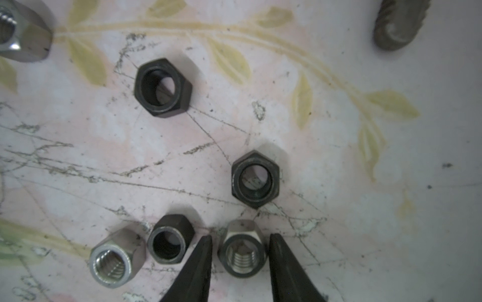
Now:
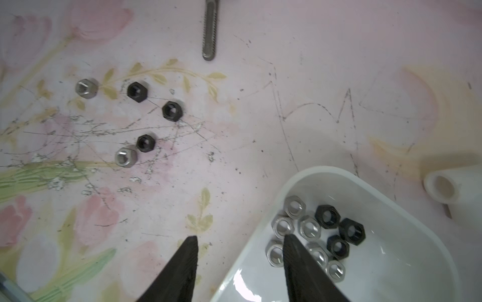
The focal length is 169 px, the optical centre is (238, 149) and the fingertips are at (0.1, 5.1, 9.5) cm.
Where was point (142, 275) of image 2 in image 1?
out of view
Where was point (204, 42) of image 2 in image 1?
out of view
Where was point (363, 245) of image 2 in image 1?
out of view
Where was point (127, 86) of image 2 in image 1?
[138, 59]
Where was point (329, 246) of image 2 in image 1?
out of view
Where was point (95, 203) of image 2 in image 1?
out of view
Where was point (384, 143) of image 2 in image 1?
out of view
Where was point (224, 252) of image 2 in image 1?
out of view
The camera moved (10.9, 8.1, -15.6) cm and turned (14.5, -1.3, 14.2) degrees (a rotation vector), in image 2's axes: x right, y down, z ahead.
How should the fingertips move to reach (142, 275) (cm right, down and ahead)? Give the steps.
In image 1: out of view, so can't triangulate
Depth by eye: about 21.4 cm
Right of the camera: about -12.2 cm
Down from the camera: about 15.0 cm
From the fingertips = (right, down, depth) - fingertips = (-12.2, 15.0, 21.4) - (0.1, 5.1, 9.5) = (-12.3, 9.9, 11.9) cm
Between the fingers? no
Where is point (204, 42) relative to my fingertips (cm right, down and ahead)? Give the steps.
In image 1: out of view, so can't triangulate
Depth by eye: about 24.9 cm
Right of the camera: about -5.0 cm
Down from the camera: about -14.6 cm
From the fingertips = (right, down, depth) - fingertips = (-5.0, -14.6, 24.9) - (0.1, 5.1, 9.5) = (-5.1, -19.7, 15.4) cm
Between the fingers? no
